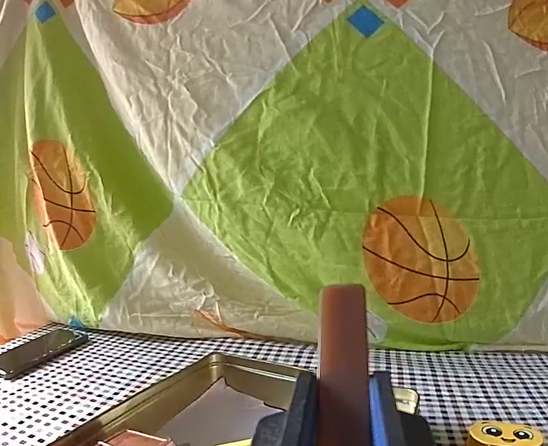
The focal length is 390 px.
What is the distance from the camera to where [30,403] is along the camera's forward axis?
1.029 ft

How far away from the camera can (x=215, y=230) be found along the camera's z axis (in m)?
0.501

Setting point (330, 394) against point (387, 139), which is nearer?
point (330, 394)

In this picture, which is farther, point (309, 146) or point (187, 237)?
point (187, 237)

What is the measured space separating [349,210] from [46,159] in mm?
449

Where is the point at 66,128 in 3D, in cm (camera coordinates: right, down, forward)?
(-31.3, -14.9, 51.3)

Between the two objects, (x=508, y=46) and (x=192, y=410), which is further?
(x=508, y=46)

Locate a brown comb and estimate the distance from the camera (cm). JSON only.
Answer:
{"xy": [344, 423], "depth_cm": 9.8}

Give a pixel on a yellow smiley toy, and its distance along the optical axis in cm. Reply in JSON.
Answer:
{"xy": [506, 439], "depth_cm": 21.5}

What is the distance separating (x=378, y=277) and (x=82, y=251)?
1.353 ft

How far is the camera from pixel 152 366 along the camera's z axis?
43.1 centimetres

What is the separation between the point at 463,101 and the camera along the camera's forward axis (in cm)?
43.2

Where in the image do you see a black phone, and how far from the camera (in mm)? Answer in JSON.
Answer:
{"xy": [36, 353], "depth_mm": 421}

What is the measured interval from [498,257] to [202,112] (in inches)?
16.48

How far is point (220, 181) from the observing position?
485 mm

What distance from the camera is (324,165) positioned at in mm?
461

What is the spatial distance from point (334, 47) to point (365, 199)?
0.199 metres

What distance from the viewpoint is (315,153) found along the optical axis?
0.461 m

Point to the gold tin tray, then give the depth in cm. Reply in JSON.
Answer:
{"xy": [144, 410], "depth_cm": 26.7}

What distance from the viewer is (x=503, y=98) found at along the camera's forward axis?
423 mm

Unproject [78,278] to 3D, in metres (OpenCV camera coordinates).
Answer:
(-0.285, 0.068, 0.508)
